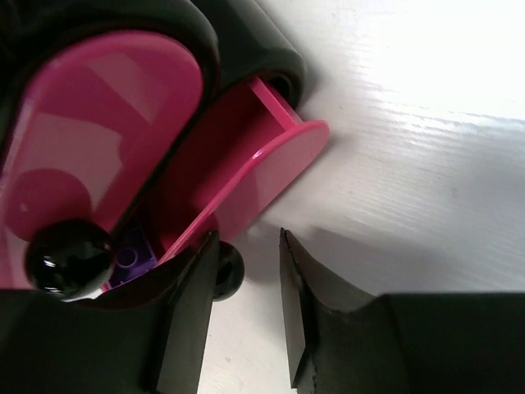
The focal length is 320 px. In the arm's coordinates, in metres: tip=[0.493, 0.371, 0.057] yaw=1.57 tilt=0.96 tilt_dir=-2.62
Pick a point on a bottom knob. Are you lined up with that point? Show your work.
Bottom knob: pixel (230, 271)
Where the gripper would land if lowered straight down: (286, 227)
Gap right in the image ≈ -0.008 m
Gap up in the image ≈ -0.017 m
Image right, in the arm's axes = (cos(yaw), sin(yaw)) = (cos(1.57), sin(1.57)) = (0.001, 1.000)
Image up, in the arm's axes = (-sin(yaw), cos(yaw)) = (-1.000, 0.001)
Move = gap right × image right + gap up × image up = -0.008 × (0.001, 1.000) + (-0.017) × (-1.000, 0.001) = (0.017, -0.008) m
Target = tip + move = (0.493, 0.371) + (0.017, -0.008) = (0.510, 0.363) m
Length of the move = √(0.017² + (-0.008)²) = 0.019 m
Lined up (within 0.02 m)? 0.019 < 0.02, so yes
